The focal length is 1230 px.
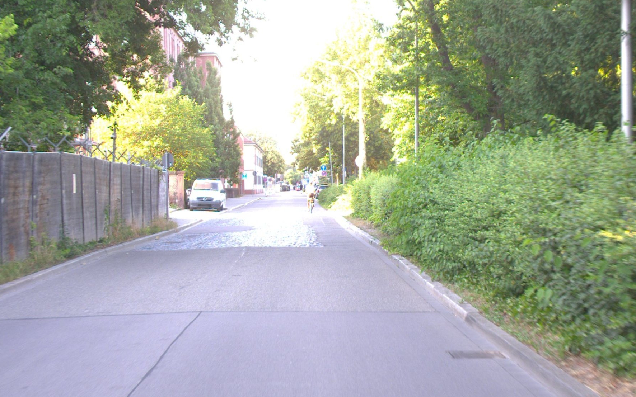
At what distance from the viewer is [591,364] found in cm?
985

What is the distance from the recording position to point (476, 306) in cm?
1490

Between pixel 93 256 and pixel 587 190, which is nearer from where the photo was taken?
pixel 587 190

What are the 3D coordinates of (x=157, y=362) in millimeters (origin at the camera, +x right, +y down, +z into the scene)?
(-1421, 1441, 10846)

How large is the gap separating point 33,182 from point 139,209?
14.5 metres

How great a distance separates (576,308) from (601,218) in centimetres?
157

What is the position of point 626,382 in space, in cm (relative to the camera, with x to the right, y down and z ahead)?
(221, 131, 883)

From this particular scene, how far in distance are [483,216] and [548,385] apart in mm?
6475

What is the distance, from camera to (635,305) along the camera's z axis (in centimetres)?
869

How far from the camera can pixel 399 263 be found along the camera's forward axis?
24.3 meters

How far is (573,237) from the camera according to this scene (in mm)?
9760

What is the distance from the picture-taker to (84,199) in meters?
27.1

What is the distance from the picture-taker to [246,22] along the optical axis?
2558 cm

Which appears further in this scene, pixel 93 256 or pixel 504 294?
pixel 93 256

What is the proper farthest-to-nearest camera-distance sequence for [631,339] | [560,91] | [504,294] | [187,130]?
[187,130] → [560,91] → [504,294] → [631,339]

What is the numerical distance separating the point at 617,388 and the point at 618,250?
111 centimetres

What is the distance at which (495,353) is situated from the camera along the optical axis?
11596mm

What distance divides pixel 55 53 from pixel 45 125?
2.21 meters

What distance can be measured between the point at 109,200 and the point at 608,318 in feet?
74.4

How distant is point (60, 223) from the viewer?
2474 cm

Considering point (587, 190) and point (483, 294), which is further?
point (483, 294)

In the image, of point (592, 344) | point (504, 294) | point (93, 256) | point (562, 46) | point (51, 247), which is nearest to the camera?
point (592, 344)

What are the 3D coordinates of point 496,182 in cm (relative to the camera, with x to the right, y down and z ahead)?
(226, -21, 1555)
